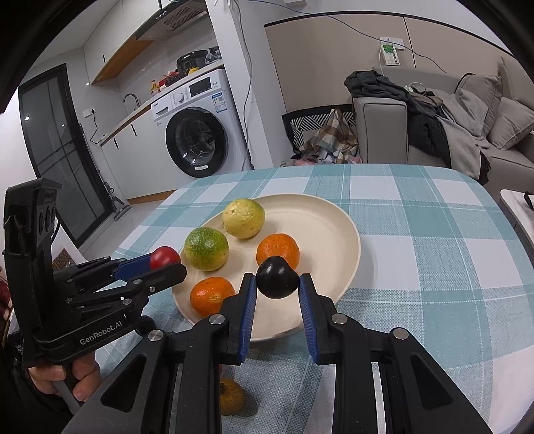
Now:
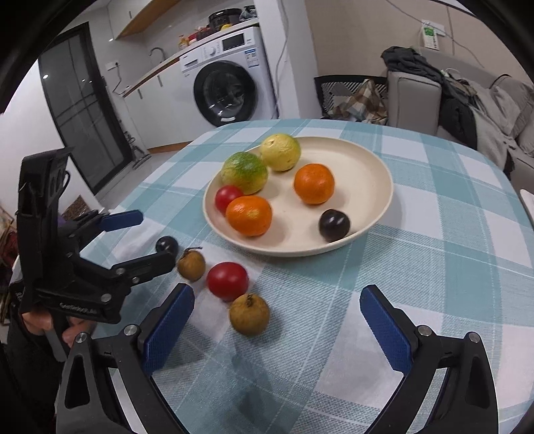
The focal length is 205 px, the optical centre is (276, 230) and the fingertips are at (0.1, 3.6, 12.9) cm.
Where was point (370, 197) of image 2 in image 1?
[339, 259]
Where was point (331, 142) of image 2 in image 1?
[296, 198]
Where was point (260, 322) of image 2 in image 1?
[233, 405]
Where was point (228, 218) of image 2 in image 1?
[192, 304]
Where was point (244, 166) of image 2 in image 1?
[201, 245]
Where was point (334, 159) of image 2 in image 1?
[299, 218]
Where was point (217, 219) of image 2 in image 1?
[184, 300]
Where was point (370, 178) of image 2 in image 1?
[337, 236]
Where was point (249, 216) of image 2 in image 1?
[211, 300]
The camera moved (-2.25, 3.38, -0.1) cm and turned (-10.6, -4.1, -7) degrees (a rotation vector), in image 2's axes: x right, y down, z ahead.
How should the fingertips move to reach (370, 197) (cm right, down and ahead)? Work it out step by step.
Match in image 1: (339, 259)
Lens distortion: too large to triangulate
Estimated depth ≈ 18.8 cm
Right of the camera ≈ 9.5 cm
Down from the camera ≈ -3.3 cm
From the fingertips = (right, down, depth) − fingertips = (9.5, -3.3, 18.8) − (0.1, 3.6, 12.9) = (9.4, -6.9, 5.9) cm
Would the fingertips close on that exact spot? no
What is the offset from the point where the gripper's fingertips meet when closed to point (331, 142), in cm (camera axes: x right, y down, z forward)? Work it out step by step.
Match in image 1: (296, 198)
Lens distortion: too large to triangulate
Estimated depth ≈ 24.6 cm
Right of the camera ≈ 7.3 cm
Down from the camera ≈ -11.8 cm
From the fingertips = (right, down, depth) − fingertips = (7.3, -11.8, 24.6) − (0.1, 3.6, 12.9) = (7.2, -15.4, 11.7) cm
Would the fingertips close on that exact spot? no
